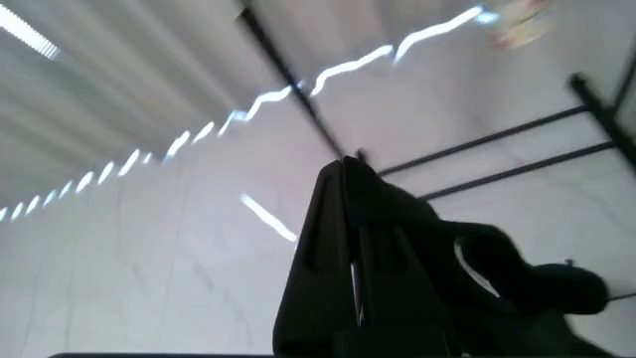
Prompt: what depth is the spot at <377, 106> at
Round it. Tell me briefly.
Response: The depth of the spot at <377, 106> is 1.3 meters.

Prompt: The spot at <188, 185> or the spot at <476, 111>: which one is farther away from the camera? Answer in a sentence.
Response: For the spot at <188, 185> versus the spot at <476, 111>, the deeper object is the spot at <188, 185>.

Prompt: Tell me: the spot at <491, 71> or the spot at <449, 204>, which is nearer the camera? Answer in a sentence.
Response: Between the spot at <491, 71> and the spot at <449, 204>, the one more in the foreground is the spot at <449, 204>.

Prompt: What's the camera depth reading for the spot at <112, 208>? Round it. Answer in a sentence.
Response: The z-distance from the camera to the spot at <112, 208> is 1.8 meters.

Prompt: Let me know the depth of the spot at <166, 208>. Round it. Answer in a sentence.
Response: Along the camera's viewing axis, the spot at <166, 208> is 1.6 meters out.

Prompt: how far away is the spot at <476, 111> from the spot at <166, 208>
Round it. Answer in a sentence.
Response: As the crow flies, the spot at <166, 208> to the spot at <476, 111> is 1.4 meters.

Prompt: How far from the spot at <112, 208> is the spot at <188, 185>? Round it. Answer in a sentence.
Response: A straight line from the spot at <188, 185> to the spot at <112, 208> would be 0.5 meters long.

